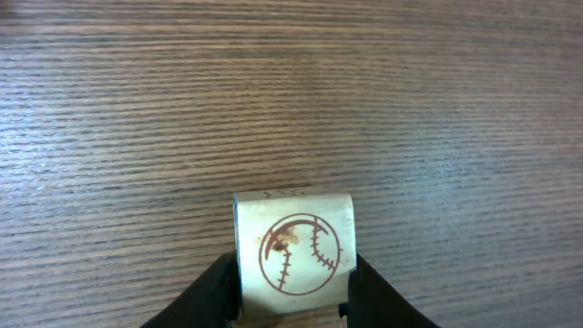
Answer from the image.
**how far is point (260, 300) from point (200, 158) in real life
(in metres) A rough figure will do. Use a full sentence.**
The real-world distance between point (200, 158) and point (260, 300) is approximately 0.05 metres.

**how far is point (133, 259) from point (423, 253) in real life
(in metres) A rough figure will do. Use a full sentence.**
The real-world distance between point (423, 253) and point (133, 259) is approximately 0.11 metres.

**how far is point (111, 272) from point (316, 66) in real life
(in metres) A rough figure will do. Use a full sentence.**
The real-world distance between point (316, 66) and point (111, 272) is approximately 0.10 metres.

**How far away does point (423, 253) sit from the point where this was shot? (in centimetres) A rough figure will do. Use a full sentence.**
The depth of point (423, 253) is 12 centimetres.

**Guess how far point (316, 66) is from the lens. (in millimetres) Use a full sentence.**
From the lens, point (316, 66) is about 108 millimetres away.

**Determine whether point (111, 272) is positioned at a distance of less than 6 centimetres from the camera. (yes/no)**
no

